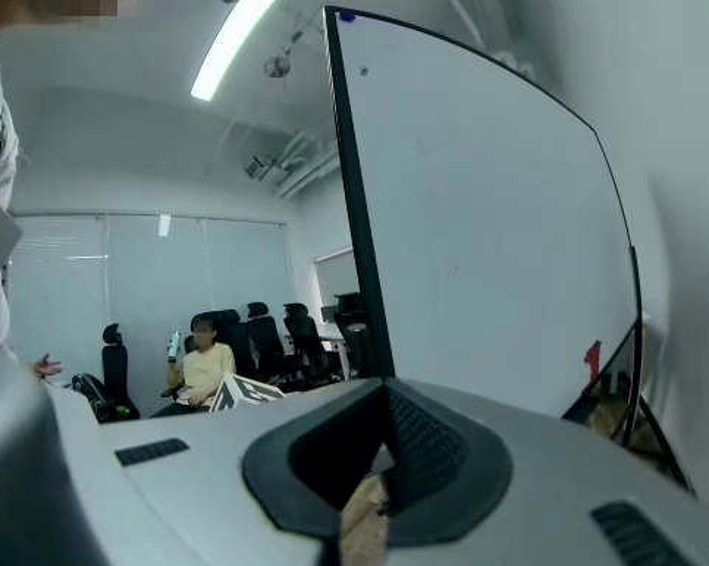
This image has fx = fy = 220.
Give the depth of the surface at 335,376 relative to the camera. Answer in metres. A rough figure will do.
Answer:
2.3 m
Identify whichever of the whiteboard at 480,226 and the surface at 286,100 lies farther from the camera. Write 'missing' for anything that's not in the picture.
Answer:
the surface at 286,100
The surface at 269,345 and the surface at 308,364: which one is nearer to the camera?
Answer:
the surface at 308,364
